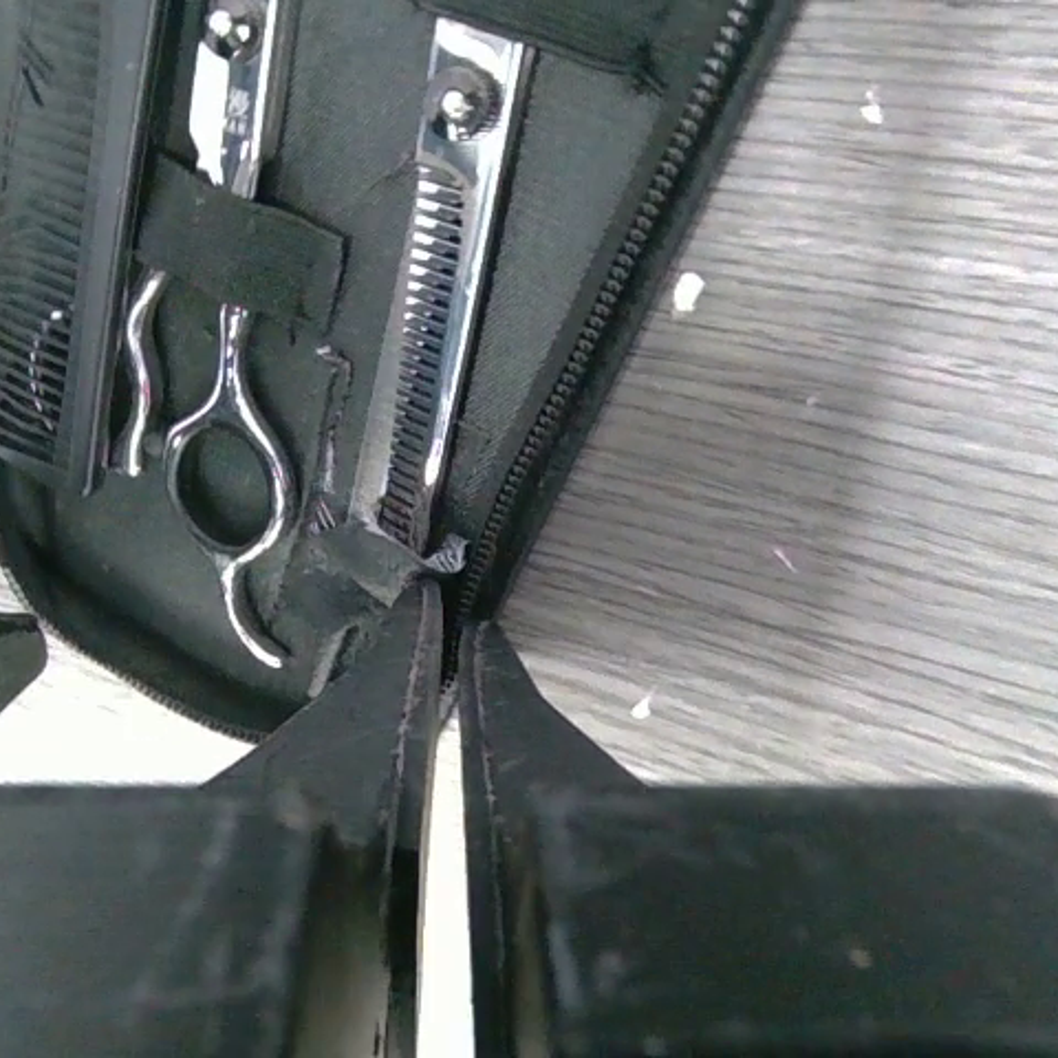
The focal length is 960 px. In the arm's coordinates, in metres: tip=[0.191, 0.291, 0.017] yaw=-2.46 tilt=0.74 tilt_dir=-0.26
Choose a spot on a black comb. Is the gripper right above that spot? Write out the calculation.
Black comb: pixel (49, 292)
Where the gripper would land: (457, 636)
Offset right in the picture ~ -0.069 m
Offset up in the picture ~ 0.051 m
Picture right, in the arm's axes = (cos(yaw), sin(yaw)) = (cos(-2.46), sin(-2.46)) = (-0.777, -0.630)
Picture up, in the arm's axes = (-sin(yaw), cos(yaw)) = (0.630, -0.777)
Move = offset right * picture right + offset up * picture up = -0.069 * (-0.777, -0.630) + 0.051 * (0.630, -0.777) = (0.086, 0.004) m
New position = tip + move = (0.191, 0.291) + (0.086, 0.004) = (0.277, 0.295) m
Length of the move = sqrt(0.086**2 + 0.004**2) = 0.086 m
Lined up (within 0.02 m)? 0.086 >= 0.02, so no
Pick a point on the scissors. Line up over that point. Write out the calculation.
Scissors: pixel (236, 98)
Where the gripper would land: (457, 636)
Offset right in the picture ~ -0.032 m
Offset up in the picture ~ 0.080 m
Picture right, in the arm's axes = (cos(yaw), sin(yaw)) = (cos(-2.46), sin(-2.46)) = (-0.777, -0.630)
Picture up, in the arm's axes = (-sin(yaw), cos(yaw)) = (0.630, -0.777)
Move = offset right * picture right + offset up * picture up = -0.032 * (-0.777, -0.630) + 0.080 * (0.630, -0.777) = (0.075, -0.042) m
New position = tip + move = (0.191, 0.291) + (0.075, -0.042) = (0.266, 0.249) m
Length of the move = sqrt(0.075**2 + (-0.042)**2) = 0.086 m
Lined up before moving (within 0.02 m)? 0.086 >= 0.02, so no
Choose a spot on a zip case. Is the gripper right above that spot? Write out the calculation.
Zip case: pixel (146, 287)
Where the gripper would land: (457, 636)
Offset right in the picture ~ -0.052 m
Offset up in the picture ~ 0.052 m
Picture right, in the arm's axes = (cos(yaw), sin(yaw)) = (cos(-2.46), sin(-2.46)) = (-0.777, -0.630)
Picture up, in the arm's axes = (-sin(yaw), cos(yaw)) = (0.630, -0.777)
Move = offset right * picture right + offset up * picture up = -0.052 * (-0.777, -0.630) + 0.052 * (0.630, -0.777) = (0.073, -0.008) m
New position = tip + move = (0.191, 0.291) + (0.073, -0.008) = (0.264, 0.283) m
Length of the move = sqrt(0.073**2 + (-0.008)**2) = 0.073 m
Lined up (within 0.02 m)? 0.073 >= 0.02, so no
